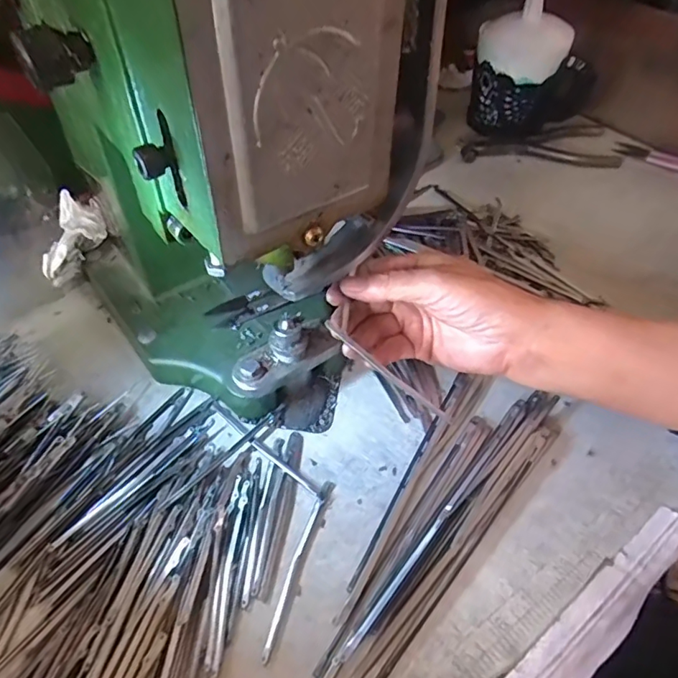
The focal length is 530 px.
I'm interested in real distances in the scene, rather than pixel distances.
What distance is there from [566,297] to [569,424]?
0.389ft

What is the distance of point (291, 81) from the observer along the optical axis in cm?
18.5

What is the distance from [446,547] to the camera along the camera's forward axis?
11.35 inches

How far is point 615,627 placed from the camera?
26.7 centimetres

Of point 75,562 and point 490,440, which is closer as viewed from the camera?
point 75,562

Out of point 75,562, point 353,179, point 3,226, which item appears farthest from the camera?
point 3,226

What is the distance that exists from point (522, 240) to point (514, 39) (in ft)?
0.747

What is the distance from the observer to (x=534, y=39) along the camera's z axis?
525mm

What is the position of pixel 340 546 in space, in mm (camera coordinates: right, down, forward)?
(1, 115, 293)

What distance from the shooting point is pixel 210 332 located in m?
0.366

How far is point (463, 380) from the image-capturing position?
365 millimetres

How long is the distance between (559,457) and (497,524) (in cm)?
6.4

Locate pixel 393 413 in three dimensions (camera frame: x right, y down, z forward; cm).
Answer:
(3.6, 4.9, 35.3)

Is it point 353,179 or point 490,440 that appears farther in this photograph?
point 490,440

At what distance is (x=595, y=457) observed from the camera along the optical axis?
32.9 centimetres

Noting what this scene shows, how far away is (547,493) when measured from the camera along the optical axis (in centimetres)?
31.4

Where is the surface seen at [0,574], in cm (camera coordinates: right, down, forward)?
(-17.6, 12.2, 27.6)

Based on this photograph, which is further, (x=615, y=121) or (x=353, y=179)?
(x=615, y=121)

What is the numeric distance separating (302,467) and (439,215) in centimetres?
26.5

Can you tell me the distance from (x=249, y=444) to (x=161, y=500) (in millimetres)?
61

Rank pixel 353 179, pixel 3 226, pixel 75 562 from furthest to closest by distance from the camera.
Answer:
1. pixel 3 226
2. pixel 75 562
3. pixel 353 179

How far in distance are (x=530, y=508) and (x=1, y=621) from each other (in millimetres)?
286

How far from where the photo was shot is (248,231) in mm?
218
